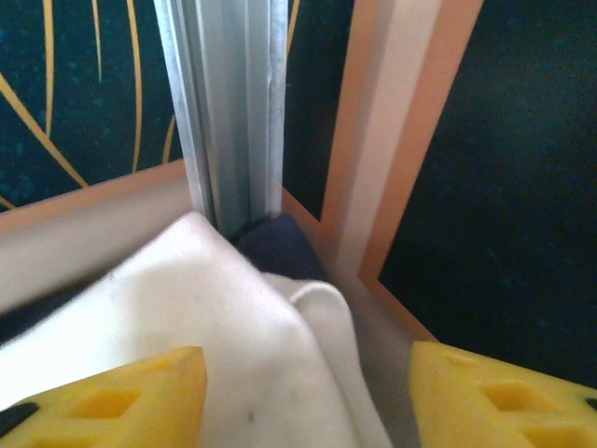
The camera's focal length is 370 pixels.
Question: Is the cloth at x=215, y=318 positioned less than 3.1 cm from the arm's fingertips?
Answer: no

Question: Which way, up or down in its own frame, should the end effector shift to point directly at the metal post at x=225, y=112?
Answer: up

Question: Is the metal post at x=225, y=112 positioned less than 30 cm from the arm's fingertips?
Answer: yes

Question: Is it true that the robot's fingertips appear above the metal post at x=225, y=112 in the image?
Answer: no

